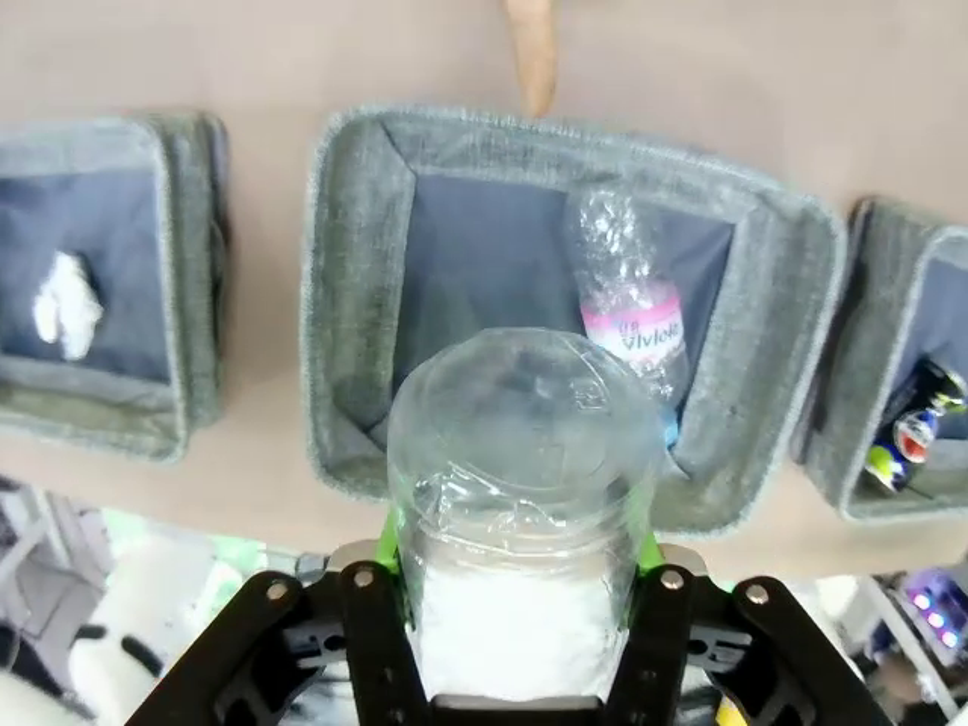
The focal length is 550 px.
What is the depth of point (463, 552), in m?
0.098
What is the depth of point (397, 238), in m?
0.327
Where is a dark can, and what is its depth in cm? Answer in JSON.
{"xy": [932, 392], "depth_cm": 34.0}
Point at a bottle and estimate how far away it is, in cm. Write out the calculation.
Location: (626, 294)
Edges: (581, 306), (677, 289)
Apparent size = √((677 - 581)² + (306 - 289)²) = 97 px
True size ≈ 5.7 cm
Depth = focal length · true size / apparent size = 550 · 5.7 / 97 = 32.3 cm
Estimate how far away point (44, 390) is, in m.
0.361
